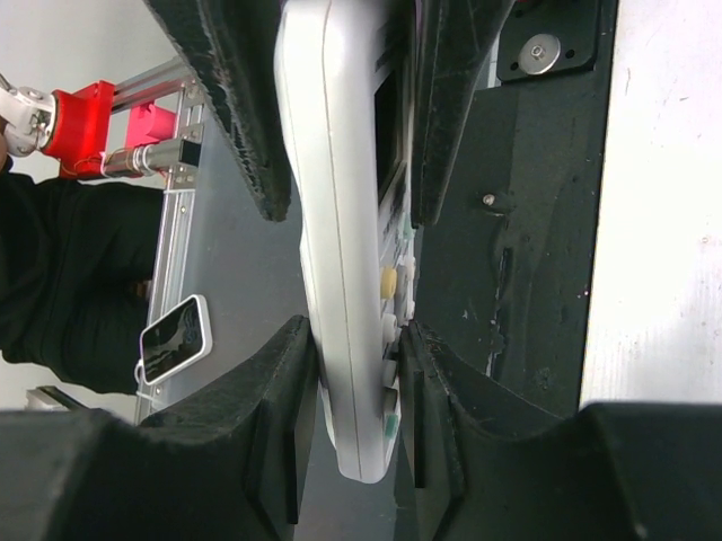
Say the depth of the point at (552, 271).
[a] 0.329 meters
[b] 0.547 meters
[a]
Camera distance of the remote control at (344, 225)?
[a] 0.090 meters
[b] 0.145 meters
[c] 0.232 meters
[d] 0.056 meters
[a]
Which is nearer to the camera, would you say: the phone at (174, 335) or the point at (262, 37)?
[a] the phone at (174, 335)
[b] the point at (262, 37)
[b]
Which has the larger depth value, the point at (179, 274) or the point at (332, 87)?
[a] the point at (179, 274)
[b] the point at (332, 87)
[a]
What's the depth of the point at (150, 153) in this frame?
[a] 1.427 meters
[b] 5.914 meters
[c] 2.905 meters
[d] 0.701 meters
[d]
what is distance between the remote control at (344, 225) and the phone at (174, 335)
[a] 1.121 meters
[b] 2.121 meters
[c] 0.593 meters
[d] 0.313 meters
[c]
